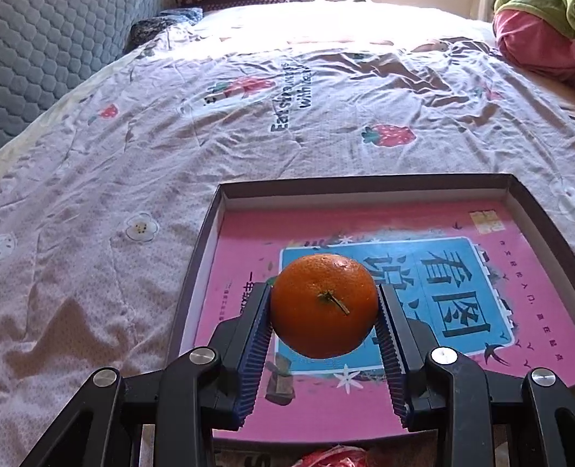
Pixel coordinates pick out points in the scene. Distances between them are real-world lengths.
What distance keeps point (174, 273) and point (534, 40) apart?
0.960 meters

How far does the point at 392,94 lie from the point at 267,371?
464 millimetres

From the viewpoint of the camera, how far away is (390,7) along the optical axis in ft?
3.684

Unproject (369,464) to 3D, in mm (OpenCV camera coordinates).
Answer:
(34, 110, 127)

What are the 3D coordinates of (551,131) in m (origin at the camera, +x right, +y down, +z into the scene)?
(0.425, -0.159, 0.398)

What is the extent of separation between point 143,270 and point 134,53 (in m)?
0.838

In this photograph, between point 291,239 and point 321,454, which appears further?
point 291,239

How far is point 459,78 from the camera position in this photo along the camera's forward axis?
54.0 centimetres

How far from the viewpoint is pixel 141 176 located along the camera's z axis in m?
0.360

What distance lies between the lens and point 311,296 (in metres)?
0.102

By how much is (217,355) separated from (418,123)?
0.441 m

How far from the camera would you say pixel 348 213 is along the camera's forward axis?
30.7 cm

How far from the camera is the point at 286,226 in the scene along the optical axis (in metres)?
0.302

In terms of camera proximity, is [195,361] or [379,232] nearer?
[195,361]

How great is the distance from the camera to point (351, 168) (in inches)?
14.27

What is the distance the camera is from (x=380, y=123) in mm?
428

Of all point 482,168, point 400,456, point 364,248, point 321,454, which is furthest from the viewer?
point 482,168
